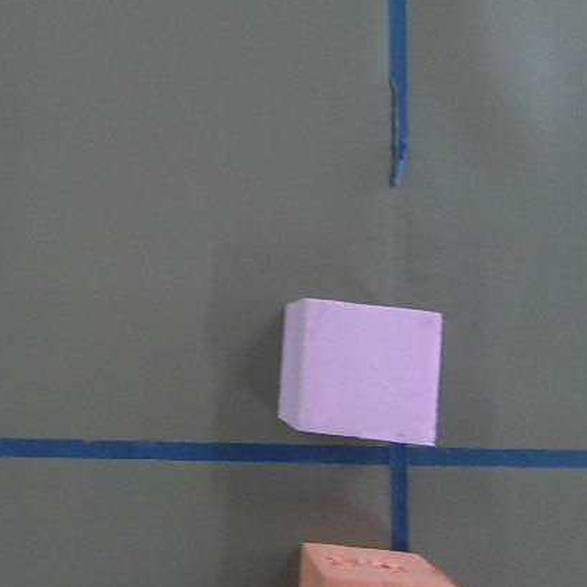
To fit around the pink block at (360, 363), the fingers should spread 7.6 centimetres.
